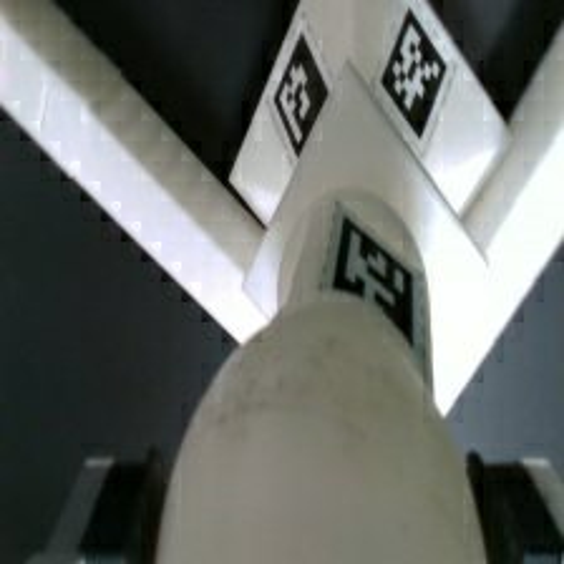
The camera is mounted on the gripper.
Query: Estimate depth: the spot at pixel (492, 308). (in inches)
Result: 6.4in
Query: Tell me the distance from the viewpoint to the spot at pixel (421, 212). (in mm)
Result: 143mm
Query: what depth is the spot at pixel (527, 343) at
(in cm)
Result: 20.5cm
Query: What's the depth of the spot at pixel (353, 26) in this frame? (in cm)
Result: 15.5cm
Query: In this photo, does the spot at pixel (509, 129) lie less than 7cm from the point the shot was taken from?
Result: no
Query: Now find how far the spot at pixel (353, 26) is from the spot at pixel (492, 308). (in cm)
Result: 8.5cm
